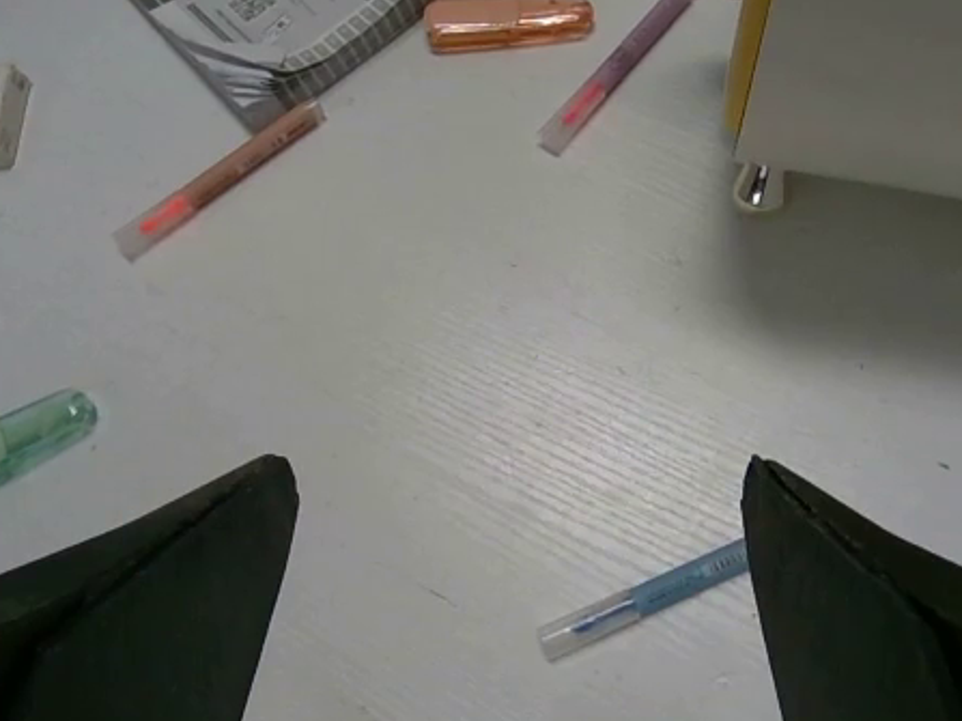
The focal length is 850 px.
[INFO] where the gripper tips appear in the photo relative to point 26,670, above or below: above
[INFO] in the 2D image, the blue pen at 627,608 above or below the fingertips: below
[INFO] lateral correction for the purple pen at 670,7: right by 6.3 cm
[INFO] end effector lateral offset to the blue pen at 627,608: right by 3.4 cm
